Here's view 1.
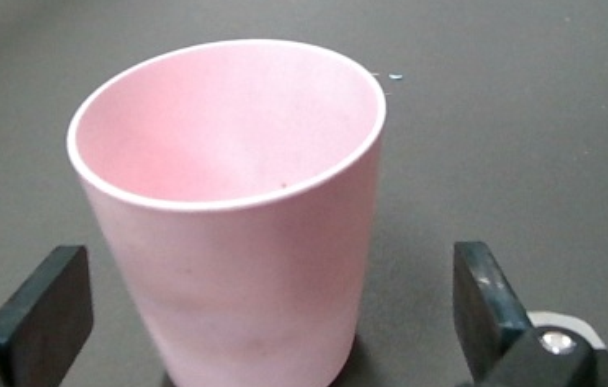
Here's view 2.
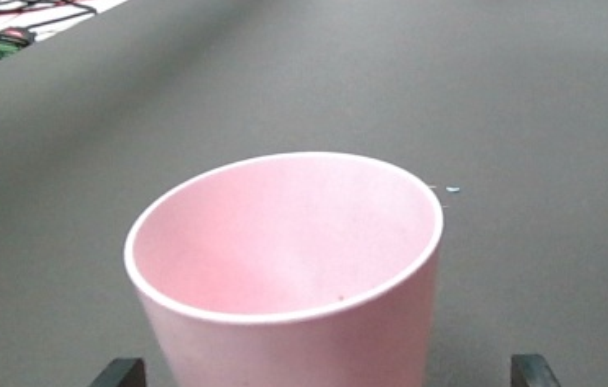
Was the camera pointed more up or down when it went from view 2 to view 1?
down
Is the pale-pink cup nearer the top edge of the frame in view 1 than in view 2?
yes
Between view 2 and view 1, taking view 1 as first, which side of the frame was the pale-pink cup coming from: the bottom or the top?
the top
